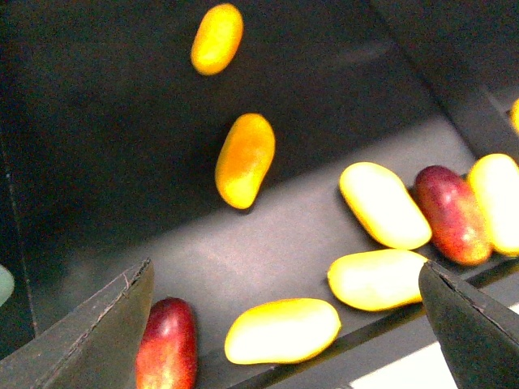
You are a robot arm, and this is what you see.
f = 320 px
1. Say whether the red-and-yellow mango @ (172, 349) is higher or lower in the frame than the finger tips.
lower
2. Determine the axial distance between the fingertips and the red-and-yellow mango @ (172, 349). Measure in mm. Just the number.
102
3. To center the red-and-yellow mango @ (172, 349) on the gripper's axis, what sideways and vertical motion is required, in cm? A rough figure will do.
left: 9, then down: 19
